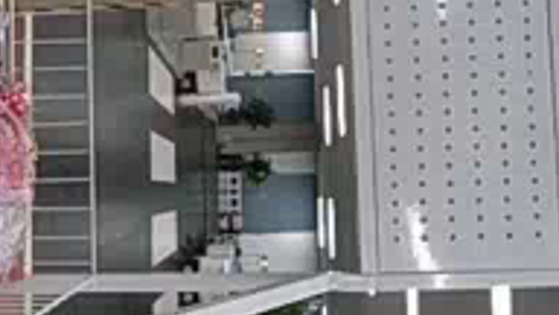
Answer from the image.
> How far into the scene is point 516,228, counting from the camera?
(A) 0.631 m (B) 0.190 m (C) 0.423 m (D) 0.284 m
A
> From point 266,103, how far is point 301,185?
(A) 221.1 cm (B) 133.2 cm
A
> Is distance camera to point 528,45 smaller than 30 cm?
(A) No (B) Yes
A
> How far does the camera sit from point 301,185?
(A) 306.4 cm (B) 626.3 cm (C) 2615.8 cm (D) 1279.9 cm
D
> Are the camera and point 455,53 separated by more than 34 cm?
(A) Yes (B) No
A
